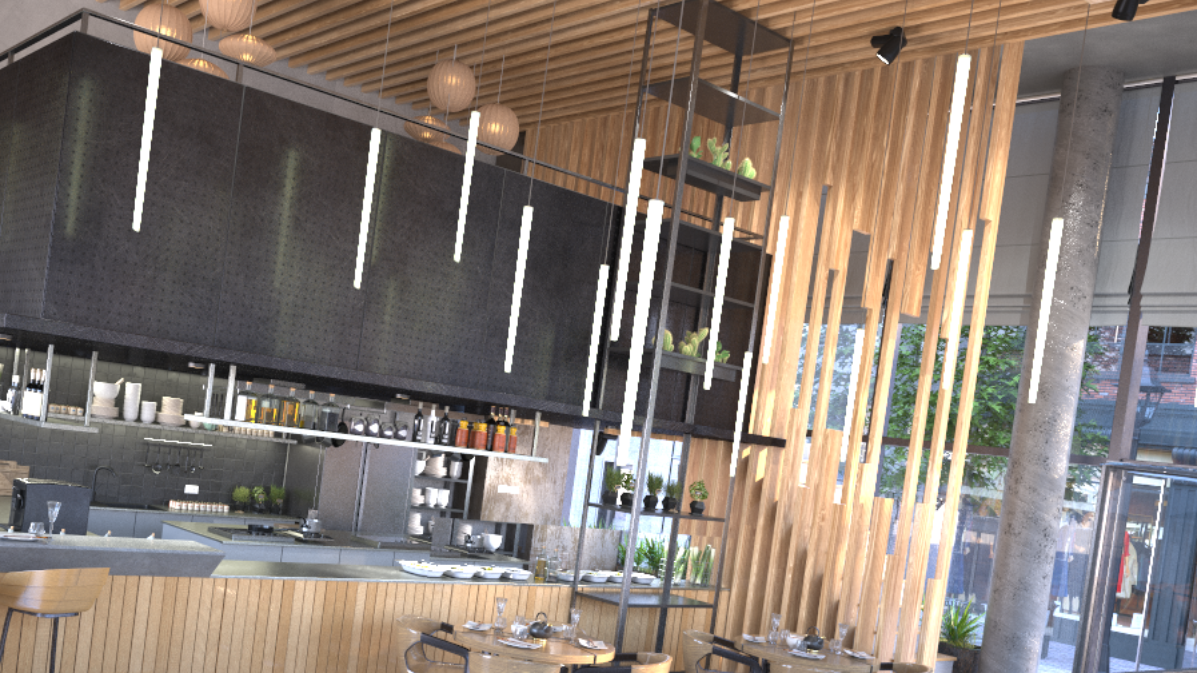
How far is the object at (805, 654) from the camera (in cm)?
870.3
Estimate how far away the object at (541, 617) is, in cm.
832.1
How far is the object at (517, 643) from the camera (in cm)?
757.4
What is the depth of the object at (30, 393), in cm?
897.8
